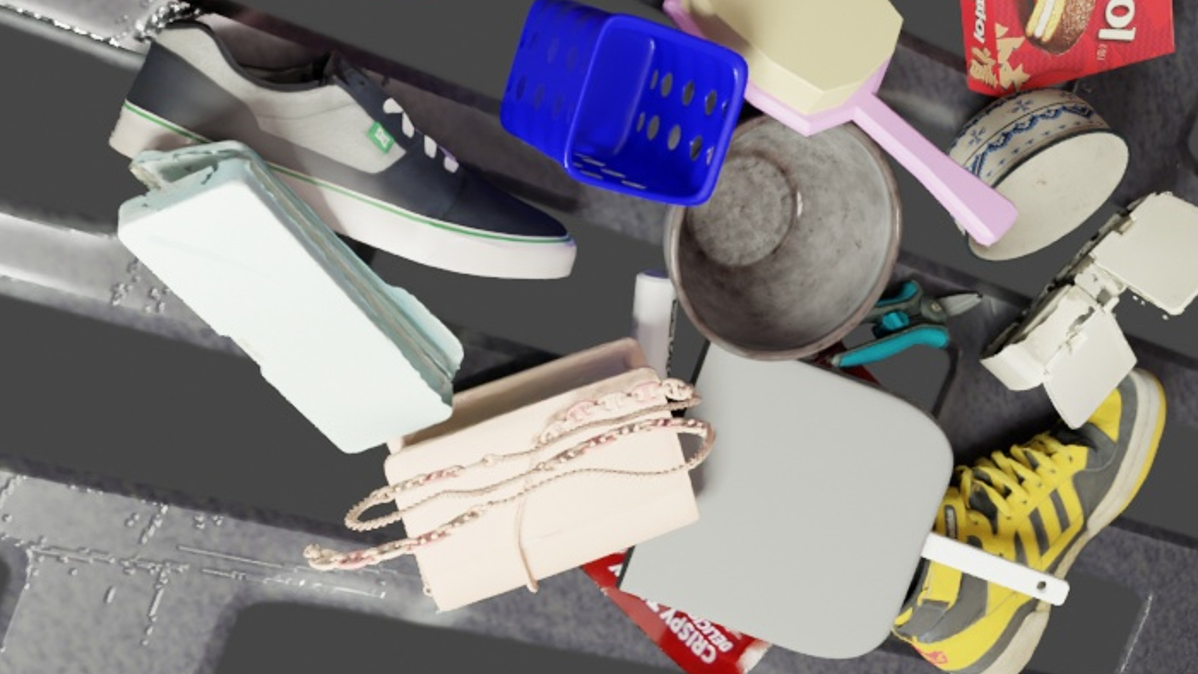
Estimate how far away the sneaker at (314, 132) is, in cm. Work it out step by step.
Edge pixels: (129, 88), (577, 252)
Physical size across the view ≈ 23.8 cm
Size in pixels = √((577 − 129)² + (252 − 88)²) = 477 px
Focal length ≈ 1570 px
Distance from the camera = focal length × physical size / size in pixels = 1570 × 23.8 / 477 = 78.3 cm
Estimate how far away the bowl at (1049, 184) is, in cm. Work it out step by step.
Edge pixels: (949, 156), (1129, 156)
Physical size across the view ≈ 11.0 cm
Size in pixels = 1129 − 949 = 180 px
Distance from the camera = focal length × physical size / size in pixels = 1570 × 11.0 / 180 = 95.9 cm
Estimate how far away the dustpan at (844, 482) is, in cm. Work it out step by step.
Edge pixels: (701, 467), (1064, 596)
Physical size across the view ≈ 22.8 cm
Size in pixels = √((1064 − 701)² + (596 − 467)²) = 385 px
Distance from the camera = focal length × physical size / size in pixels = 1570 × 22.8 / 385 = 93.0 cm
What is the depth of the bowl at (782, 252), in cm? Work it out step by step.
Edge pixels: (767, 115), (767, 360)
Physical size across the view ≈ 14.0 cm
Size in pixels = 360 − 115 = 245 px
Distance from the camera = focal length × physical size / size in pixels = 1570 × 14.0 / 245 = 89.7 cm
